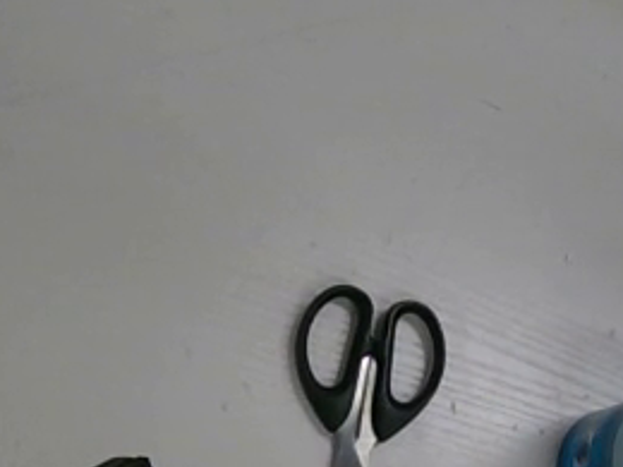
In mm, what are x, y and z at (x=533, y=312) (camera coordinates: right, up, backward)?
(101, -35, -419)

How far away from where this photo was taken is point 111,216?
1.294 feet

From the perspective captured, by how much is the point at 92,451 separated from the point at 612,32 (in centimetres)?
32.0

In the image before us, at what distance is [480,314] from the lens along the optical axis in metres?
0.413

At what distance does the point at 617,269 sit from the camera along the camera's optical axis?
43.5cm

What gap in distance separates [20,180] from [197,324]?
3.39 inches

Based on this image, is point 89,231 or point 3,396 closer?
point 3,396

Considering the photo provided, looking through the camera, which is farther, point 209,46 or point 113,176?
point 209,46

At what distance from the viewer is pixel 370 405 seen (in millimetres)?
386

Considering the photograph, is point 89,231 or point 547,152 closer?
point 89,231

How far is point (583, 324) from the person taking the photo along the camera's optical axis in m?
0.423

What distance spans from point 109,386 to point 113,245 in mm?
57

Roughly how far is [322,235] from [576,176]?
0.130m

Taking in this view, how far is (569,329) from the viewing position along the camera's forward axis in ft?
1.379

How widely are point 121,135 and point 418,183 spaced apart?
0.413ft

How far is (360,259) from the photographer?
41.0cm

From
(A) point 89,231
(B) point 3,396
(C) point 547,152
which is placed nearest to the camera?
(B) point 3,396

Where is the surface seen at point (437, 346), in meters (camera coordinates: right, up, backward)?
(0.054, -0.048, -0.400)

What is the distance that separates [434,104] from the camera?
1.450 ft

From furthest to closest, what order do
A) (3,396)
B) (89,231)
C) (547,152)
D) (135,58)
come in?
(547,152), (135,58), (89,231), (3,396)

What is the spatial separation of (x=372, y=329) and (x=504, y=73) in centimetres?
14.6

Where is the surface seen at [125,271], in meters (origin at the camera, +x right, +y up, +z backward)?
(-0.072, -0.016, -0.388)

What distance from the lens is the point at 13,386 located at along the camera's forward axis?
1.199ft
